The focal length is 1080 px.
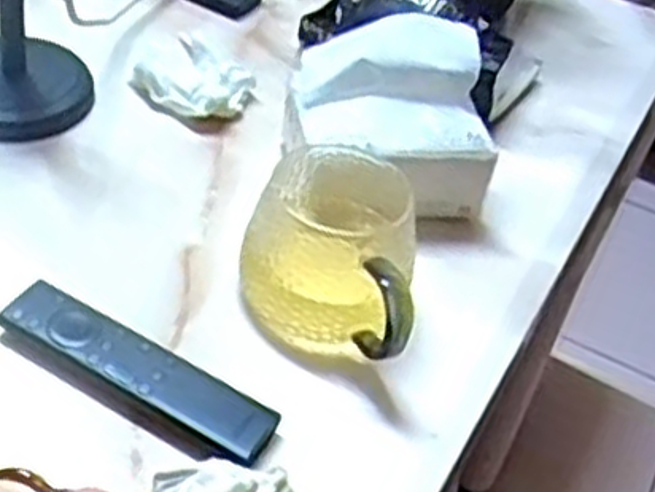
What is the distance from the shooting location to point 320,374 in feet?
1.97

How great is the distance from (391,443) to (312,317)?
0.08 metres

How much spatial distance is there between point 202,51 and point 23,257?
24.6 cm

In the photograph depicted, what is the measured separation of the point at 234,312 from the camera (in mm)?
622

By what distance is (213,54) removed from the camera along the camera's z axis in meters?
0.79

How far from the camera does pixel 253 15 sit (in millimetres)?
854

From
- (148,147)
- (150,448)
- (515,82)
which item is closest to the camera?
(150,448)

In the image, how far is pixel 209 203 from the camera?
27.01 inches

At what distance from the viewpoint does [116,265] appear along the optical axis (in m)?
0.62

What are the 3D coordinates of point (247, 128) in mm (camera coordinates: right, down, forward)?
(-56, -82, 749)

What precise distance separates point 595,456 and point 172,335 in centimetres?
72.1

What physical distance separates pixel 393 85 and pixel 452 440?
222 millimetres

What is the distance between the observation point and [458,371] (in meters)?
0.62

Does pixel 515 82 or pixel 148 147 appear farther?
pixel 515 82

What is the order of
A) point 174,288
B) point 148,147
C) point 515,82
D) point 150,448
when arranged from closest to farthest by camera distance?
point 150,448 → point 174,288 → point 148,147 → point 515,82

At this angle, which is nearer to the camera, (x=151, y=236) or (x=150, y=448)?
(x=150, y=448)

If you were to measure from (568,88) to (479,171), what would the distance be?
20.9cm

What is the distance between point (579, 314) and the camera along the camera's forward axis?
1302 mm

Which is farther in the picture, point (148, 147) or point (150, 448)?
point (148, 147)

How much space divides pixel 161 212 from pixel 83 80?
131 mm

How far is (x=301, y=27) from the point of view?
2.693 ft

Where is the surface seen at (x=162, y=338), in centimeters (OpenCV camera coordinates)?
(-9.4, 5.2, 60.9)

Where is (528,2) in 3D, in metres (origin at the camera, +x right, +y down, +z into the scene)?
(0.172, -0.211, 0.953)
